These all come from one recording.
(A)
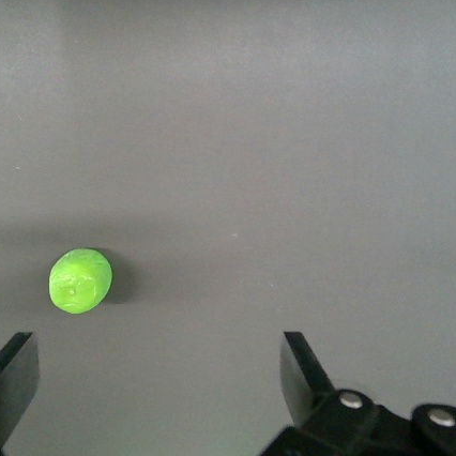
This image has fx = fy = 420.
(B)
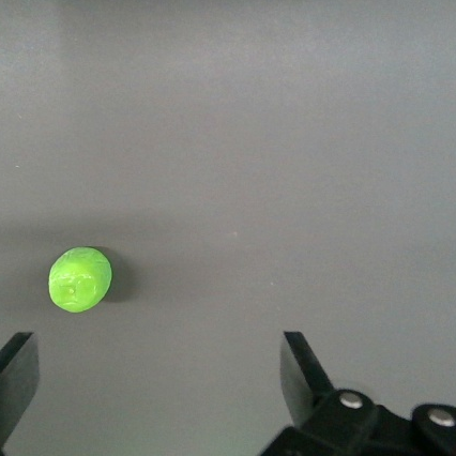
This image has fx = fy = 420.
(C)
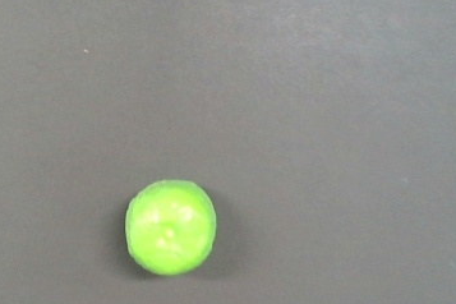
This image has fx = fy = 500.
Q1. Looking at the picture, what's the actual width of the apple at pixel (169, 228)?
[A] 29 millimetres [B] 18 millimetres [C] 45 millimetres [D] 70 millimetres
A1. D

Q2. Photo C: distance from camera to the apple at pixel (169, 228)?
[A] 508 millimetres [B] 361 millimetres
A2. B

